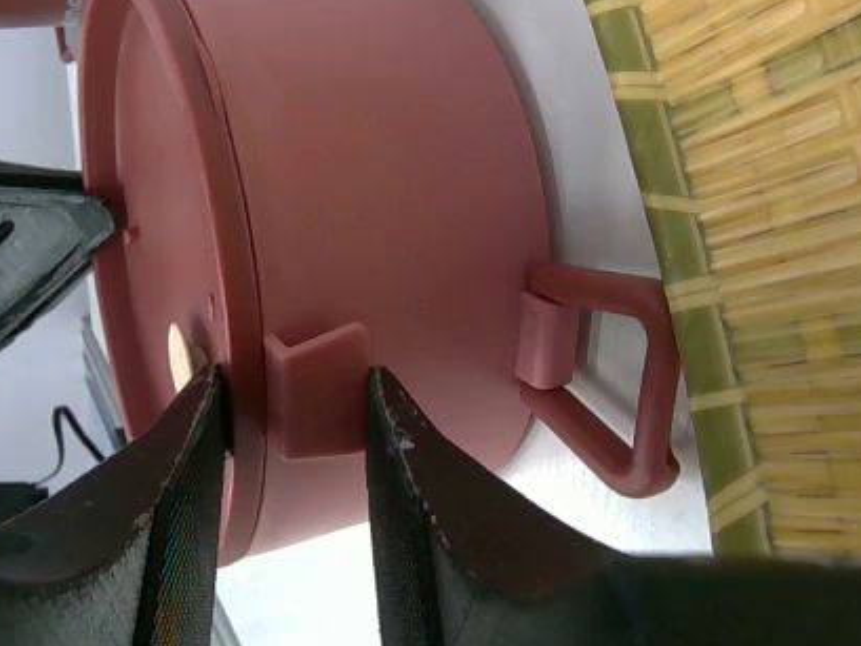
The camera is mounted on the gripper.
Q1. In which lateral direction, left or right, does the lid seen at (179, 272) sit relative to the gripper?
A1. left

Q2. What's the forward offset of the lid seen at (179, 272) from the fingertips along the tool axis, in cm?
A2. 6.3 centimetres

